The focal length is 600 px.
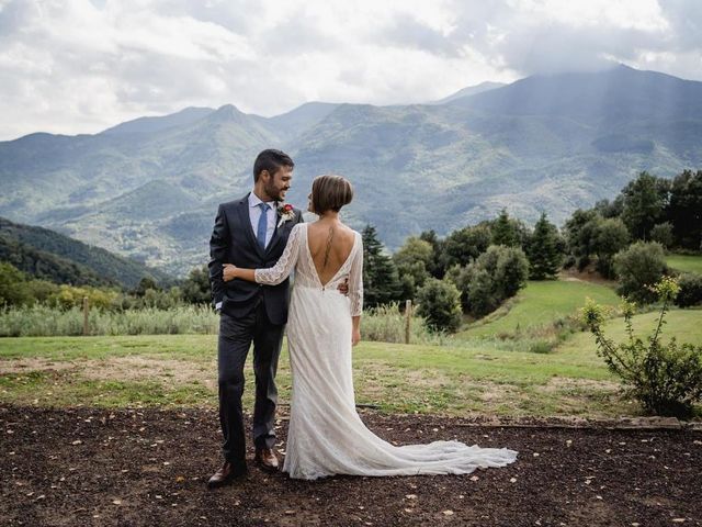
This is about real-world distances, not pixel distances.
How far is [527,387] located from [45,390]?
773cm

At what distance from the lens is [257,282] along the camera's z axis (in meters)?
5.41

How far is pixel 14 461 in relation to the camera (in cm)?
600

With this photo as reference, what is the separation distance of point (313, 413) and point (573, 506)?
2.41 meters

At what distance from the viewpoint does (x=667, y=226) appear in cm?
6931

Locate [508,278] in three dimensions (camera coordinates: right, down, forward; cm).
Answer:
(1708, 161, 6531)

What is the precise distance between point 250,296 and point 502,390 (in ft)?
19.1

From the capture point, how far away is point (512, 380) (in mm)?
10633

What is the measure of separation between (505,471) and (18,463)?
4.79m

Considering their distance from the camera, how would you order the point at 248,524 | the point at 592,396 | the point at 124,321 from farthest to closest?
1. the point at 124,321
2. the point at 592,396
3. the point at 248,524

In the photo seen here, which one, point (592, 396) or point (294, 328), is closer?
point (294, 328)

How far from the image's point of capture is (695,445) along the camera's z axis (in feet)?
22.4

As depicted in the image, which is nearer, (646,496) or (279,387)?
(646,496)

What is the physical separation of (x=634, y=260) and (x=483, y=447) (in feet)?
180

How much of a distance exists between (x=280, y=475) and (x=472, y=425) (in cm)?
278

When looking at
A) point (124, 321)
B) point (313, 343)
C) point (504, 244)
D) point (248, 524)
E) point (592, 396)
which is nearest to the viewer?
point (248, 524)

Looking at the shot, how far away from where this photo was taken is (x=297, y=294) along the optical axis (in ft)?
18.6

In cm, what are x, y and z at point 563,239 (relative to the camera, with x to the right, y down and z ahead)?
(2747, -305, 7788)

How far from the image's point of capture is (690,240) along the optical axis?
69938 millimetres

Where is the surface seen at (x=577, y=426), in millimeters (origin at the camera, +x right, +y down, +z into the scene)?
(2775, 1995, 7371)

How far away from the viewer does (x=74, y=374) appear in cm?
1041

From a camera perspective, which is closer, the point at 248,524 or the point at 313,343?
the point at 248,524

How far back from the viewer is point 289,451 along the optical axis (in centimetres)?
571
